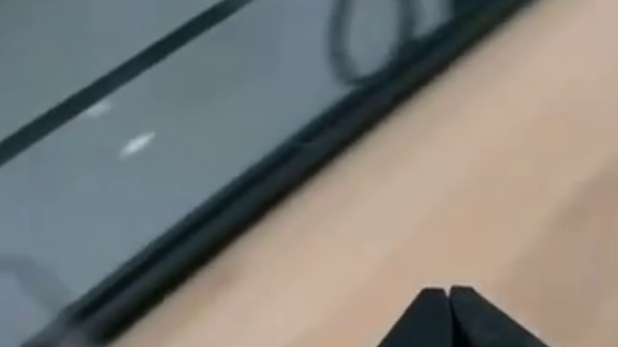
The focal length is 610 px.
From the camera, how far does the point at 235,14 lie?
1.793m

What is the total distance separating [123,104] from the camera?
165.8 centimetres

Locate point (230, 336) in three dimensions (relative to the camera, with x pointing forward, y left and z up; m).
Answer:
(0.296, 0.037, -0.079)

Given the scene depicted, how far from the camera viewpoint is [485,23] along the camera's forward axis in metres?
0.380

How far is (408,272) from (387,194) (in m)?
0.049

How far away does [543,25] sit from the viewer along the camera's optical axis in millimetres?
383

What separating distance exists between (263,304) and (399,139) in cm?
12.1

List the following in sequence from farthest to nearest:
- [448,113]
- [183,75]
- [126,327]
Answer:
[183,75], [448,113], [126,327]

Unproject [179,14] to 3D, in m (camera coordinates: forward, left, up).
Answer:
(1.806, 0.353, 0.442)

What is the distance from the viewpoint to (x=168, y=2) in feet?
6.052

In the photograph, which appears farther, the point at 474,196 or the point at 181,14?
the point at 181,14

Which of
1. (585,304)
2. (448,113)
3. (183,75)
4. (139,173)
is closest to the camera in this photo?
(585,304)

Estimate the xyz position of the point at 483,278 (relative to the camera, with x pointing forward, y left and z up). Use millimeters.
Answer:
(290, -86, -52)

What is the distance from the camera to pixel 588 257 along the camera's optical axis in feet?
0.938

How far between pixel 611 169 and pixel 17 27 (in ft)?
6.195

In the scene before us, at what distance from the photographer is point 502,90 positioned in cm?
35.7

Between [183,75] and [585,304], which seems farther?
[183,75]

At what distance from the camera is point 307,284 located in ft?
1.000

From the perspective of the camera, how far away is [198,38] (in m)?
1.759

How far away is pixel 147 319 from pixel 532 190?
0.682 feet

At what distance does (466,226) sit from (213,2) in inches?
64.06

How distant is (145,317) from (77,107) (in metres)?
1.473

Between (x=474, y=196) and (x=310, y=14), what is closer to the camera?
(x=474, y=196)
